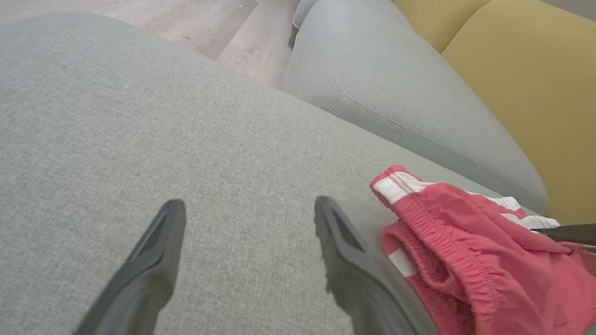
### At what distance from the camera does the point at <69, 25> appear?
Around 319 mm.

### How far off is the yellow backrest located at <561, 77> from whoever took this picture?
Approximately 963 mm.

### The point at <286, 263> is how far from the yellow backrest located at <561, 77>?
It's about 1068 mm.

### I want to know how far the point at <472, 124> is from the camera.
Depth: 770 mm.

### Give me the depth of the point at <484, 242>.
The depth is 223 mm.

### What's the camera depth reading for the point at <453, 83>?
1018 mm, roughly.

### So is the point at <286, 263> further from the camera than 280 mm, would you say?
No.

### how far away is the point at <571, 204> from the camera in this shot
Roughly 773 mm.

